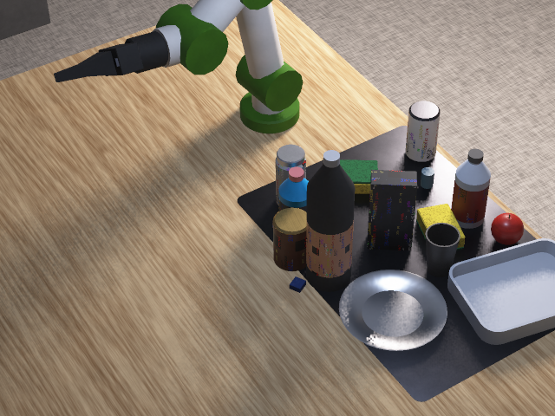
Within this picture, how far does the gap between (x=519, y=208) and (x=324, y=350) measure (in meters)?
1.381

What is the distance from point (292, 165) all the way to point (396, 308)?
357 mm

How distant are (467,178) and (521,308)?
274 mm

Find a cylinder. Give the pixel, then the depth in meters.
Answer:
(427, 178), 2.519 meters

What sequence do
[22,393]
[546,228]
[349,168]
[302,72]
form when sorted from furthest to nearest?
[546,228]
[302,72]
[349,168]
[22,393]

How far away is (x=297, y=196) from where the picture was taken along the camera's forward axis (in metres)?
2.355

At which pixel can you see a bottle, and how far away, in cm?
(329,225), 220.8 cm

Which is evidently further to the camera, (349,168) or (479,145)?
(479,145)

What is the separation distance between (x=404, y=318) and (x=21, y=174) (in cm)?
89.2

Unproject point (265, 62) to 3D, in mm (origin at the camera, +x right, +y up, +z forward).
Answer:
(-25, 308, 2560)

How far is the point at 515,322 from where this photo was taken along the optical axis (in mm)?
2265

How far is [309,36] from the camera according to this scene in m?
2.938

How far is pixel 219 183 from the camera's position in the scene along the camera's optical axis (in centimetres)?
256.0

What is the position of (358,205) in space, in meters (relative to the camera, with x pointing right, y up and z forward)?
(0.168, 0.004, 2.504)

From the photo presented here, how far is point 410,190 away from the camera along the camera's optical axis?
2295mm

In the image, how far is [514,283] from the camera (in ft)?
7.667

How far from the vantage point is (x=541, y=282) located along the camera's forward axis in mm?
2338

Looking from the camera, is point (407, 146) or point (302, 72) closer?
point (407, 146)

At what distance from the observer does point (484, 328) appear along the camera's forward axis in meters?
2.215
